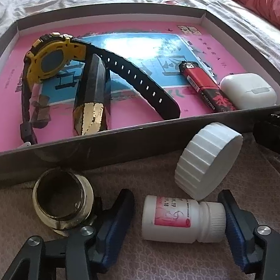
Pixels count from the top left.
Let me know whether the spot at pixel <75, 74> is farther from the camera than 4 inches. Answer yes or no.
Yes
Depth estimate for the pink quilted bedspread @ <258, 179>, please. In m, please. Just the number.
0.126
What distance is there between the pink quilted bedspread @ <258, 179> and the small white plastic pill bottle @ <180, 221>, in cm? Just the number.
8.1
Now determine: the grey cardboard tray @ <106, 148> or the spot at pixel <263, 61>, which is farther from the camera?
spot at pixel <263, 61>
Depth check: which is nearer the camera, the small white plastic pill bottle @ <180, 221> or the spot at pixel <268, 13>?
small white plastic pill bottle @ <180, 221>
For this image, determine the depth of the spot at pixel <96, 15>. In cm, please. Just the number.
22.7
